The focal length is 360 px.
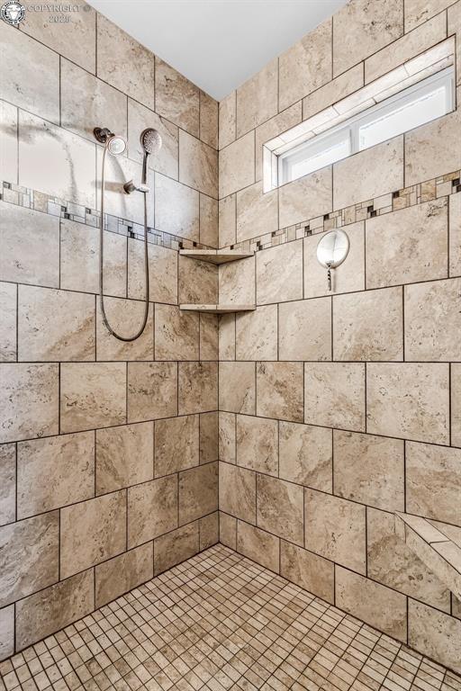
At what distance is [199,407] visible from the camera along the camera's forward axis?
7.02 feet

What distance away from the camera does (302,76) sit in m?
1.87

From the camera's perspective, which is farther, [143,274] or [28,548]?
[143,274]

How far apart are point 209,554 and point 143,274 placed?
5.41ft

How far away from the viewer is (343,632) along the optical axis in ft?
5.01

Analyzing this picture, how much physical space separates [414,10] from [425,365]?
1.46 meters

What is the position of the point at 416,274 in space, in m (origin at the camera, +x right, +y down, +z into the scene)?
(0.75, -0.28, 1.45)

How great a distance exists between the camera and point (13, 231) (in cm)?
143

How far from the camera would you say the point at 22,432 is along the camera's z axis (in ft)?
4.74

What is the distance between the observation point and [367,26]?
1.62m

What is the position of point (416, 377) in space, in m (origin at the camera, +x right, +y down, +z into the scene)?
(0.74, 0.13, 1.44)

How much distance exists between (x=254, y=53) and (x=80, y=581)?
2782mm

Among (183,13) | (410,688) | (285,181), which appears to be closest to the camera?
(410,688)

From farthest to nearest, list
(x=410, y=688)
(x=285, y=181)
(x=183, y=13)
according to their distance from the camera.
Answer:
(x=285, y=181), (x=183, y=13), (x=410, y=688)

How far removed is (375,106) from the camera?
1729 millimetres

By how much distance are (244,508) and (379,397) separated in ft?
3.52

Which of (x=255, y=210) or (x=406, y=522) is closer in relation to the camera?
(x=406, y=522)

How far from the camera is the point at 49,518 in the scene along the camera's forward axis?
1.51 meters

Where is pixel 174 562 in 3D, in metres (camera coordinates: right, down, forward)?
(-0.31, 1.20, 1.99)

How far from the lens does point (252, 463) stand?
6.74ft

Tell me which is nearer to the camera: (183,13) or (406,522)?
(406,522)

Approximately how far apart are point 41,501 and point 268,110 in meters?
2.28

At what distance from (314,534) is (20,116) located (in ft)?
7.41
